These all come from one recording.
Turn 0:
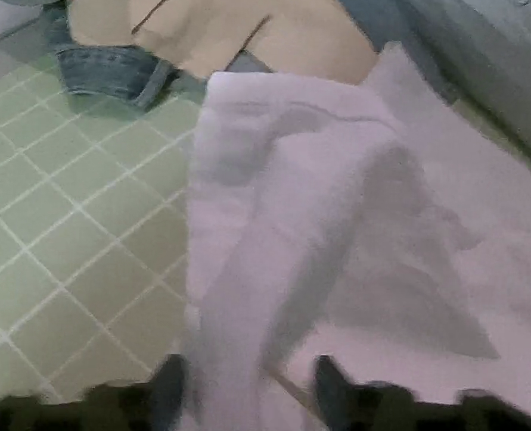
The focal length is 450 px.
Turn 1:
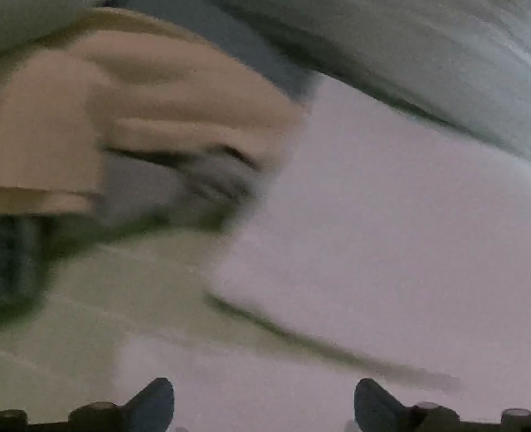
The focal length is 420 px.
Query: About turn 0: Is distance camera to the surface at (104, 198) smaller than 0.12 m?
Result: No.
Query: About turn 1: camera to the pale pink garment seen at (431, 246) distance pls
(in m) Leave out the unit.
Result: 0.261
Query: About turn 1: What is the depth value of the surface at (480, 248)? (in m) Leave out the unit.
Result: 0.265
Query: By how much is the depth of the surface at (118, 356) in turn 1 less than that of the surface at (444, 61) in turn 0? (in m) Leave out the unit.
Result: 0.303
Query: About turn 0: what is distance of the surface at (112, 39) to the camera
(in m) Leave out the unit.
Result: 0.318
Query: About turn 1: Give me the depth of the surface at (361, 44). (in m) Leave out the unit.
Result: 0.396
